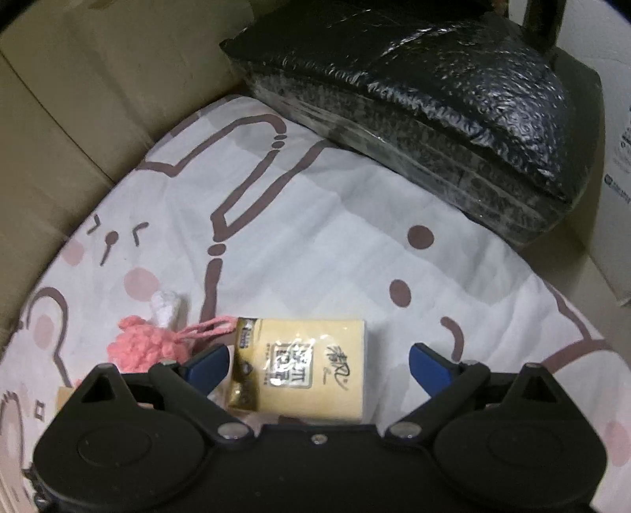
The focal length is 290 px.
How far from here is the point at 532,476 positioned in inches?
1.33

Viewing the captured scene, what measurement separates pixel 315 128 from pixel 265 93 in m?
0.077

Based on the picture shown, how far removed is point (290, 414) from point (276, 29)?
13.03 inches

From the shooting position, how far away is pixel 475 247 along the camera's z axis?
189 millimetres

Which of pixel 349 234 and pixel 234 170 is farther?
pixel 234 170

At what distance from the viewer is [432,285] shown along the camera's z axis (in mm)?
181

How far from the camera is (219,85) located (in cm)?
29.4

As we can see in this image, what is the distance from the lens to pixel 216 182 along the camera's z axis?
247mm

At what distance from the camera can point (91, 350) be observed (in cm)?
20.3

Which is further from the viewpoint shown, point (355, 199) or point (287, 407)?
point (355, 199)

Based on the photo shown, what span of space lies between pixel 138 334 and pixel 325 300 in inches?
4.77

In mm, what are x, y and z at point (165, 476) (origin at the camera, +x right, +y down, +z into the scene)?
(-28, 36, 38)

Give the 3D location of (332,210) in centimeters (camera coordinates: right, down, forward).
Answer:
(0.8, -4.7, 21.5)

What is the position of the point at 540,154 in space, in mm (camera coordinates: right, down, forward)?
(130, -71, 128)

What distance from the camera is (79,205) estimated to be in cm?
25.6

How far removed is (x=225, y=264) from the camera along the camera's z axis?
0.210 metres

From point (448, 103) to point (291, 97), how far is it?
14.4 cm

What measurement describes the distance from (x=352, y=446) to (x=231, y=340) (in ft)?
0.493

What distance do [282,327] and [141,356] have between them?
8.5cm

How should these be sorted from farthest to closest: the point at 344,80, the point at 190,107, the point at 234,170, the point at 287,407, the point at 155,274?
1. the point at 190,107
2. the point at 234,170
3. the point at 155,274
4. the point at 344,80
5. the point at 287,407

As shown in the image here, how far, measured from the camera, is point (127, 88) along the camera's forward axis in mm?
215

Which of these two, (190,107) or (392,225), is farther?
(190,107)

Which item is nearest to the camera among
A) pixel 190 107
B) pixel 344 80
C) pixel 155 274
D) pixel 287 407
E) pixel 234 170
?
pixel 287 407
